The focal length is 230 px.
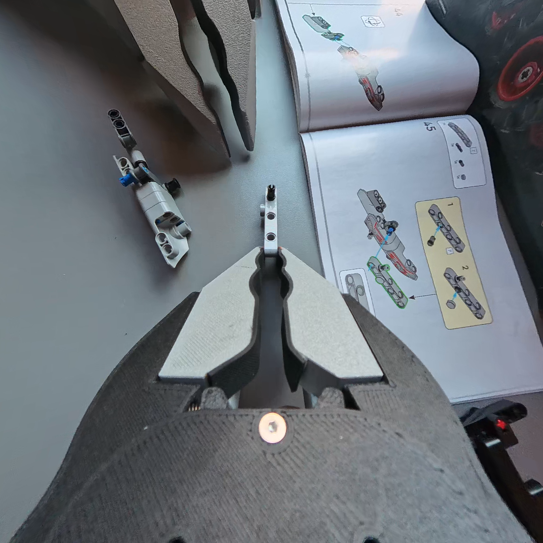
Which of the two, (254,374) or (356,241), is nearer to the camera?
(254,374)

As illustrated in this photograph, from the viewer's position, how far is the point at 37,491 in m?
0.129

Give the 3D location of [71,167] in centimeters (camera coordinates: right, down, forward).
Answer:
(-14.5, -7.6, 16.6)

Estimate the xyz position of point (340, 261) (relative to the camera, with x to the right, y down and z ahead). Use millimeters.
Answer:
(46, -7, 153)

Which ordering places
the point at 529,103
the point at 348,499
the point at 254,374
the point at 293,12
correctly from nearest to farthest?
the point at 348,499, the point at 254,374, the point at 529,103, the point at 293,12

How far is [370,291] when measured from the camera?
0.149 metres

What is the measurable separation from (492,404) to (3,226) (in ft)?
1.084

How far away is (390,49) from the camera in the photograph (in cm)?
16.3

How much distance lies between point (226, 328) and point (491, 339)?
0.170m

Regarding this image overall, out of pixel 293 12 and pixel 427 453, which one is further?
pixel 293 12

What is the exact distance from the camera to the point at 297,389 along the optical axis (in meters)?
0.138

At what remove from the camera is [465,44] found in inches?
6.50

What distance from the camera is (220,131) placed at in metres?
0.146

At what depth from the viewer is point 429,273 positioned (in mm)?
152

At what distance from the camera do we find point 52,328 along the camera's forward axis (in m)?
0.145

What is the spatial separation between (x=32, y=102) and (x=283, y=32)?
0.201 meters

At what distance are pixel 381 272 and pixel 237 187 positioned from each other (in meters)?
0.117

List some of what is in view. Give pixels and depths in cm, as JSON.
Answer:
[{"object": "light grey beam", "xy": [270, 226], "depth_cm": 14.1}, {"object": "black pin", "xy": [270, 190], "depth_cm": 14.7}, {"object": "grey table", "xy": [59, 293], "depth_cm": 14.9}, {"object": "small grey sub-assembly", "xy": [152, 205], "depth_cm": 13.7}]
